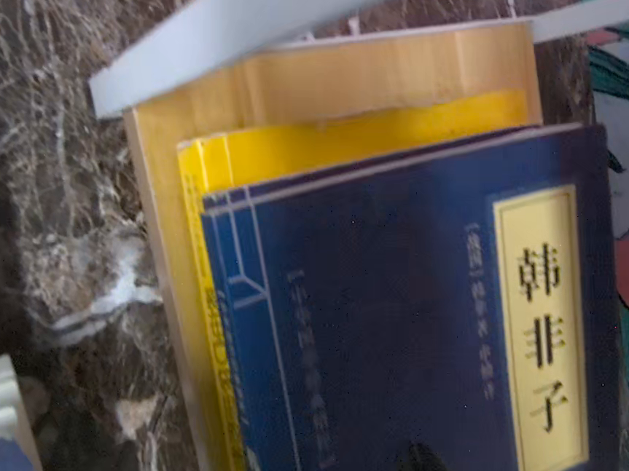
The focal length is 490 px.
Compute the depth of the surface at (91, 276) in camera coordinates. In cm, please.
Looks like 15.7 cm.

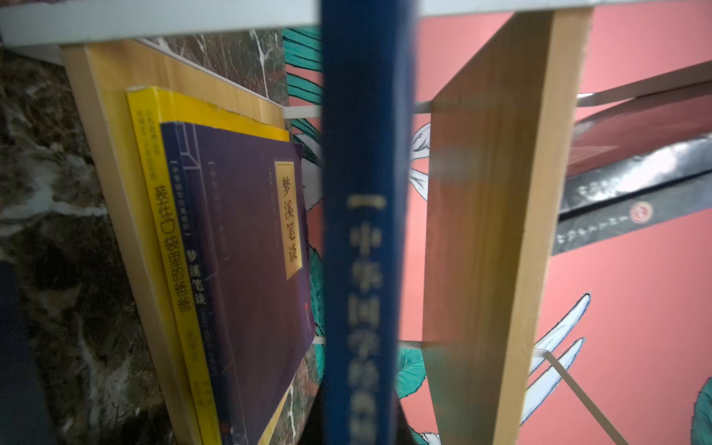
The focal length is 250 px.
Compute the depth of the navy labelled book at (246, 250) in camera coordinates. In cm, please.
Looks like 15.4 cm.

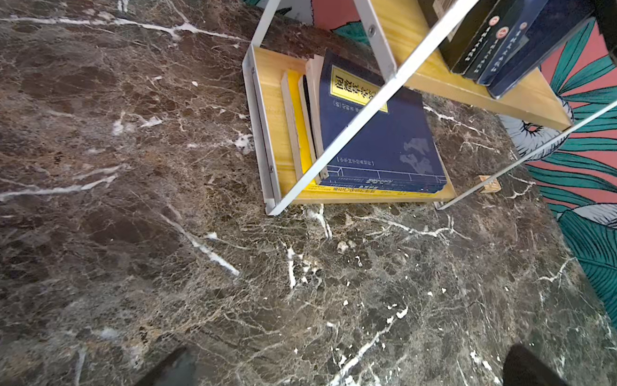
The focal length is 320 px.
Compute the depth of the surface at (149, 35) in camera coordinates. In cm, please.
Looks like 38.1 cm.

